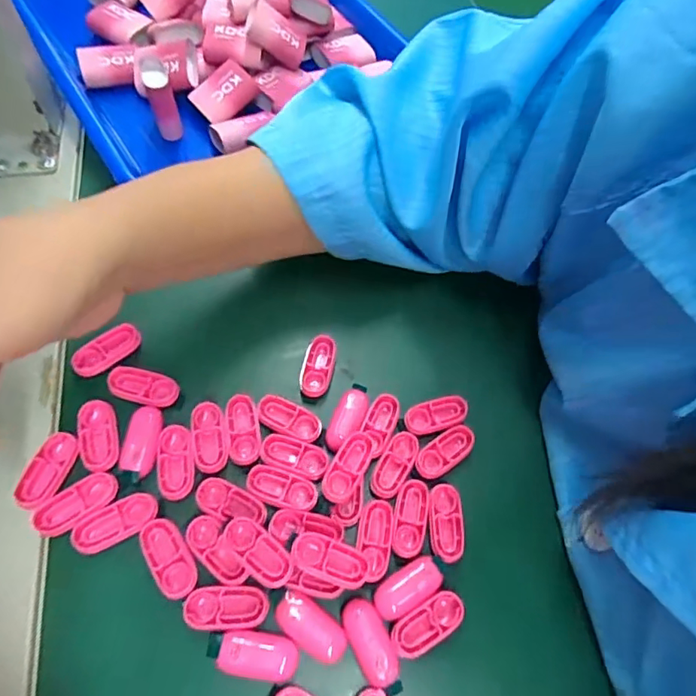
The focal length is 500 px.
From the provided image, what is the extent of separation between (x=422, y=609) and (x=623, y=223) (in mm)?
181

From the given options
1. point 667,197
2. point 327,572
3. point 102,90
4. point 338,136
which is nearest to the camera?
point 667,197

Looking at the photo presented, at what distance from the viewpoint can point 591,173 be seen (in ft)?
0.64

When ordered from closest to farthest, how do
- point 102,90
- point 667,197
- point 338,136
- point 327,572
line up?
point 667,197, point 327,572, point 338,136, point 102,90

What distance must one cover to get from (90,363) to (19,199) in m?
0.14

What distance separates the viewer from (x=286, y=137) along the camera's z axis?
0.25 m

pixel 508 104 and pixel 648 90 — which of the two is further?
pixel 508 104

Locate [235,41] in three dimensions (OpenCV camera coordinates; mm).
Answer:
(-81, -222, 354)

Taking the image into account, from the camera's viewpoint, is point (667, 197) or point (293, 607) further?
point (293, 607)

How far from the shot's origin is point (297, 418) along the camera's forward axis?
26.4cm

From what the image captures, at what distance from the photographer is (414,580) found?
0.23 m

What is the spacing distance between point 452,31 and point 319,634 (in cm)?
30.1

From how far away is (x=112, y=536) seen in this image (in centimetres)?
23.2

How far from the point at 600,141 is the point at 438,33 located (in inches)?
5.10

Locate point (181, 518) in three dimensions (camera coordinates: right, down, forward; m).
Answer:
(-0.076, 0.078, 0.243)

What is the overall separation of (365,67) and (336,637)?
377mm

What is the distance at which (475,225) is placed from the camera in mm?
260

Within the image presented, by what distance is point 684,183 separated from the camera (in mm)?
160

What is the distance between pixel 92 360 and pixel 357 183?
16.3 cm

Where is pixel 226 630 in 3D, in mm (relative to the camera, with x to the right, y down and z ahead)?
(-49, 116, 219)

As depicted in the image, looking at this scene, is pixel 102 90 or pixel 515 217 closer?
pixel 515 217

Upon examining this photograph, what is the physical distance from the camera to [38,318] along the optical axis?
7.50 inches

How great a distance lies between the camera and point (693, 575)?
0.18 m
